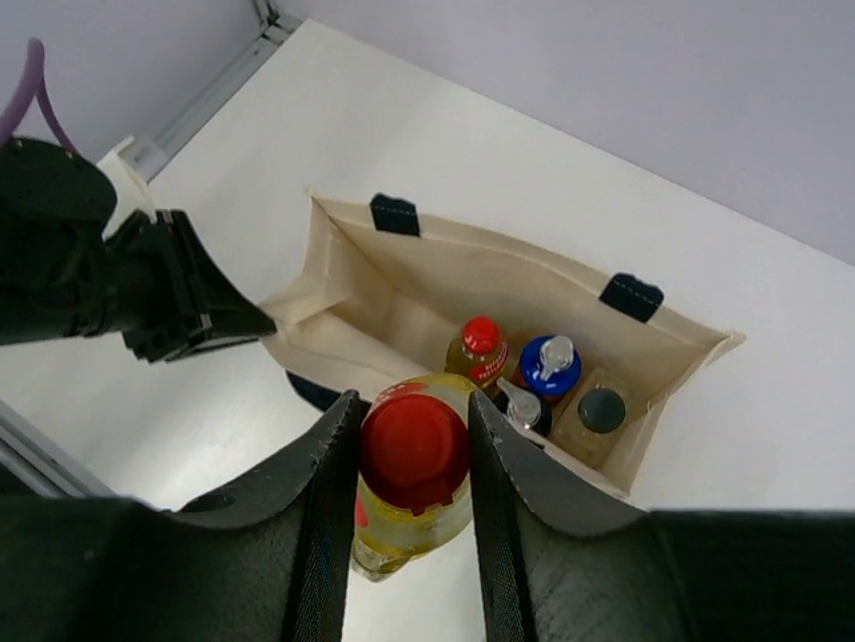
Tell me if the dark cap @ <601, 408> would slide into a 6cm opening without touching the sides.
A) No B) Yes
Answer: B
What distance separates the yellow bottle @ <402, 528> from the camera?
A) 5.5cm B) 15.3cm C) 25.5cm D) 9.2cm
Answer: B
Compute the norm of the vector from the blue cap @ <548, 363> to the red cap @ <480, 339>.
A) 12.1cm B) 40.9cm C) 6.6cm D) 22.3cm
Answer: C
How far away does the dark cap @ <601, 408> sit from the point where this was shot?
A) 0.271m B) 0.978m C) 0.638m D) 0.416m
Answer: D
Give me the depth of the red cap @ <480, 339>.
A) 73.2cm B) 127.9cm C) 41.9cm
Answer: C
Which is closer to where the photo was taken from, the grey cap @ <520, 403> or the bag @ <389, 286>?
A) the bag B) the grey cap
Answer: B
